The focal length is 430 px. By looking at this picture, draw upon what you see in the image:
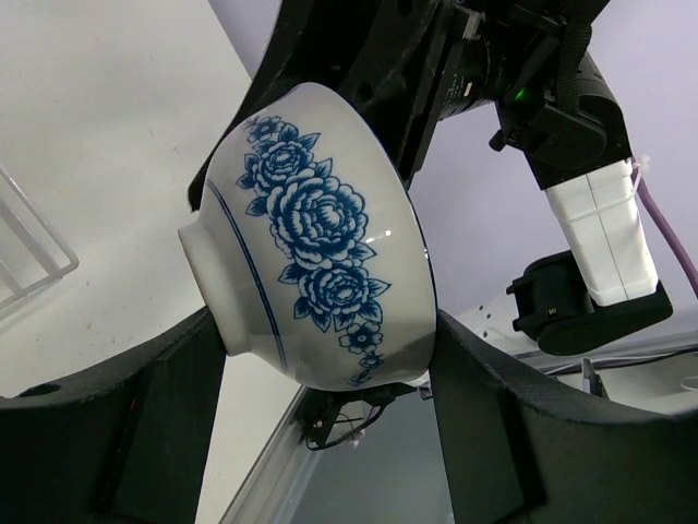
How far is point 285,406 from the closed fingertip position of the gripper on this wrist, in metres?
0.486

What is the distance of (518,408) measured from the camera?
0.072 m

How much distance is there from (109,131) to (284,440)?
439 millimetres

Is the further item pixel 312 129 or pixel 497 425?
pixel 312 129

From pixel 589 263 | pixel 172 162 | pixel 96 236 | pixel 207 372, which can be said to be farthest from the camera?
pixel 172 162

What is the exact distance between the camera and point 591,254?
36.0 centimetres

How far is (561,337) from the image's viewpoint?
433 mm

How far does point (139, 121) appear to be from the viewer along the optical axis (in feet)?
1.720

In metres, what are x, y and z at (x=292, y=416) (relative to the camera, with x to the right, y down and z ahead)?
(-0.076, 0.212, 0.597)

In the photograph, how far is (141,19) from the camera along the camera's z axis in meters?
0.578

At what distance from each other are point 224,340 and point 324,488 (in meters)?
0.561

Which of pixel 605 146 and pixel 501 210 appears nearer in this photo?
pixel 605 146

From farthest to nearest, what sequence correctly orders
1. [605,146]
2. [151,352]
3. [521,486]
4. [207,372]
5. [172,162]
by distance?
1. [172,162]
2. [605,146]
3. [207,372]
4. [151,352]
5. [521,486]

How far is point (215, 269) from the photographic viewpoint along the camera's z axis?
0.129m

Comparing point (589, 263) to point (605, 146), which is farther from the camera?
point (589, 263)

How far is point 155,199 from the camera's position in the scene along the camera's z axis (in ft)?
1.674

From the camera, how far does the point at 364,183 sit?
0.116 m

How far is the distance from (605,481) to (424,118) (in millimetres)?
168

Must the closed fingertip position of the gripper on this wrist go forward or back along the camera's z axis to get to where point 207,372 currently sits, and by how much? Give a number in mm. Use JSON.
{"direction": "back", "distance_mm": 26}

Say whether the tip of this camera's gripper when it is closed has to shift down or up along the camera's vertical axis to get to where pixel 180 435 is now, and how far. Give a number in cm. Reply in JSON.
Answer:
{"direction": "down", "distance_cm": 2.4}

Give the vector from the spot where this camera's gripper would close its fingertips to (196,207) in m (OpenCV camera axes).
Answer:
(-0.061, -0.043, 0.040)

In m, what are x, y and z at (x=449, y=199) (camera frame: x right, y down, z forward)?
(0.189, -0.120, 0.785)

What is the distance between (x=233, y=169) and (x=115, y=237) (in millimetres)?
388

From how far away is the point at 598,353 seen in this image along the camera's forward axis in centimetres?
79.9

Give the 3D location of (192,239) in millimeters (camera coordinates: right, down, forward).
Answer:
(-48, -8, 133)

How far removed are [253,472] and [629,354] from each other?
0.686 metres

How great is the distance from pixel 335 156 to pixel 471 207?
705 millimetres
